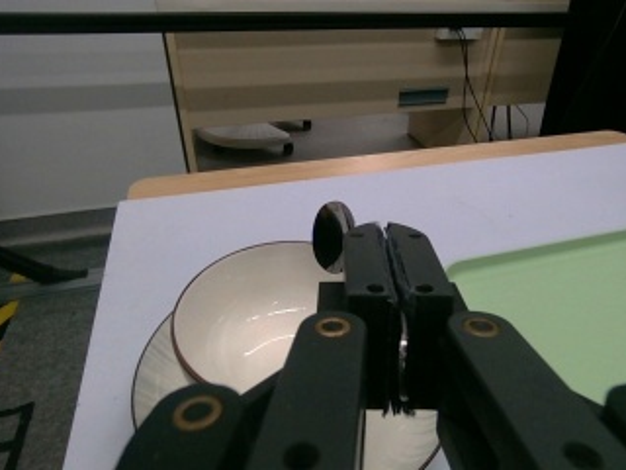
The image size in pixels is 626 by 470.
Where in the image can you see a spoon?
(333, 235)

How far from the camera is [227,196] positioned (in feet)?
1.50

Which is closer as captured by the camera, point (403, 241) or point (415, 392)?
point (415, 392)

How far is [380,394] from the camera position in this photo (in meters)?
0.08

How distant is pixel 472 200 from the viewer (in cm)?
45.8

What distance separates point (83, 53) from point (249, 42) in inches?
18.32

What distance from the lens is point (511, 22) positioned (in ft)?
4.23

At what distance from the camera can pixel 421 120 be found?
79.78 inches

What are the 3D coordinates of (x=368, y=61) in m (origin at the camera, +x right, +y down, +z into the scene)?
(0.194, -0.597, 1.453)

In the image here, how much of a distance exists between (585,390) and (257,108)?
53.87 inches

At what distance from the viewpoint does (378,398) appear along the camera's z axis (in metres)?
0.08

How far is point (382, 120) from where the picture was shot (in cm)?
235.8

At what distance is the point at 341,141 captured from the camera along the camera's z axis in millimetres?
2082

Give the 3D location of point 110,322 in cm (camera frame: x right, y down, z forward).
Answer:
(-14.4, 6.2, 31.1)

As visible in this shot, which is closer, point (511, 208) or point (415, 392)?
point (415, 392)

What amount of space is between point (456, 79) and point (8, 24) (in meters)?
1.33

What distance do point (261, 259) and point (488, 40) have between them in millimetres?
1559

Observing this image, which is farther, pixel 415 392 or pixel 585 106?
pixel 585 106
